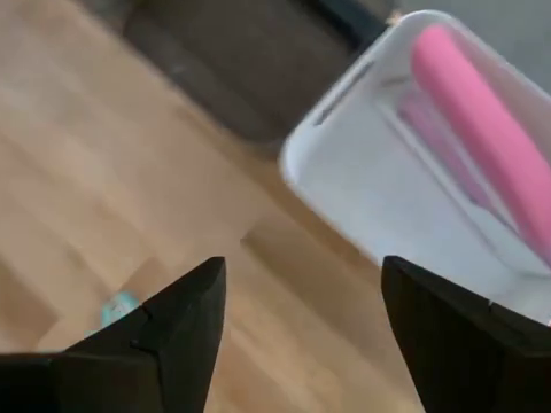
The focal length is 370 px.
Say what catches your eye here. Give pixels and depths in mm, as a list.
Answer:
- white bin [451, 219]: 273 mm
- pink stapler [490, 143]: 216 mm

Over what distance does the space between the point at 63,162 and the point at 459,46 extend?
0.975 ft

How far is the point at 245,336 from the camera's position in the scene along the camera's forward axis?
28.0 cm

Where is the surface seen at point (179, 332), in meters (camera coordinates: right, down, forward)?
(-0.017, 0.023, 0.067)

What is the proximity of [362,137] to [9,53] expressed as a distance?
30.3cm

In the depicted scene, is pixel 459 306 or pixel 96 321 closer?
pixel 459 306

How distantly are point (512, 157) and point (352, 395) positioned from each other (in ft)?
0.641

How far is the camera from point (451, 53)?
0.211 m

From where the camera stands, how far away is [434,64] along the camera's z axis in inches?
8.39

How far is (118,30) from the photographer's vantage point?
1.019 ft

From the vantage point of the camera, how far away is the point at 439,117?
0.233m

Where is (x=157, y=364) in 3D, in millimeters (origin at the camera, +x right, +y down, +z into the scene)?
(-19, 25, 58)

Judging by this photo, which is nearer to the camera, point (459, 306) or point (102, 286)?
point (459, 306)

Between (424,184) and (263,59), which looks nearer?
(424,184)

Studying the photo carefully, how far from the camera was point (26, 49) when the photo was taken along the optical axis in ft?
1.020

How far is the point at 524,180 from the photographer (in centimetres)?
21.7

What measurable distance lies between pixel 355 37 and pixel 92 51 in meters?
0.218

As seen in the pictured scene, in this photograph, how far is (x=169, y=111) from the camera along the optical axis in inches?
11.87
